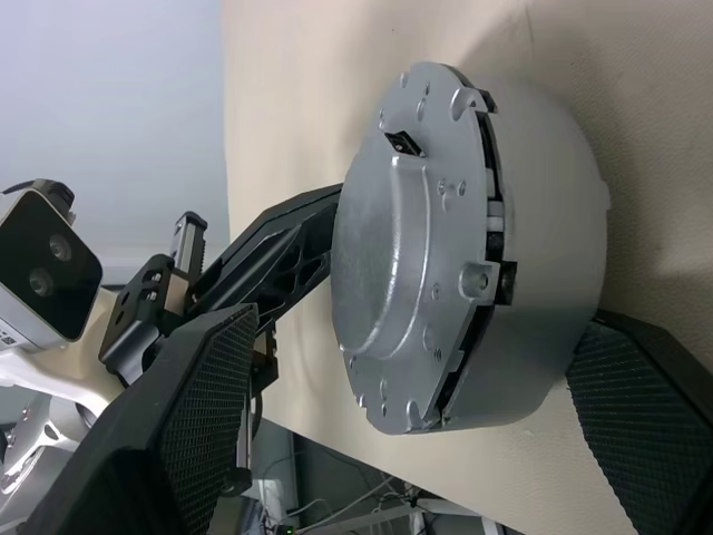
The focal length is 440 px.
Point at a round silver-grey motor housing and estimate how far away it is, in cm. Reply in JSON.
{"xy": [469, 245], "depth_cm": 7.4}
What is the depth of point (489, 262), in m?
0.072
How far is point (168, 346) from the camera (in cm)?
7.4
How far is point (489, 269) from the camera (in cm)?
7.2
